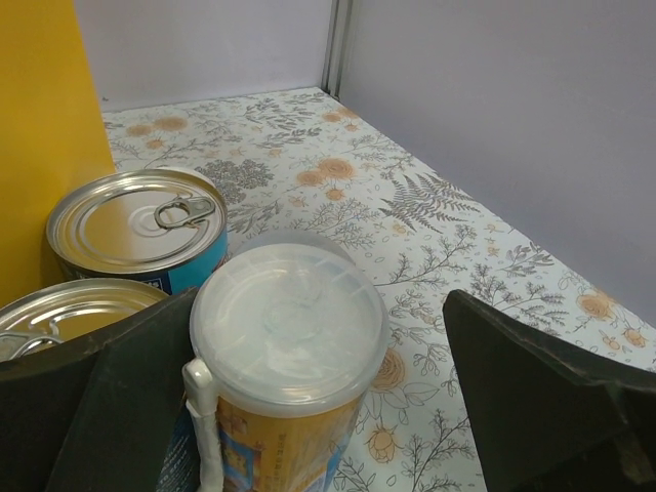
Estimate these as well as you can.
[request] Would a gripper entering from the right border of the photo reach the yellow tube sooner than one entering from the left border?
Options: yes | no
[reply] no
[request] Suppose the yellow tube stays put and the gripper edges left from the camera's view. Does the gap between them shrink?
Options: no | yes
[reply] yes
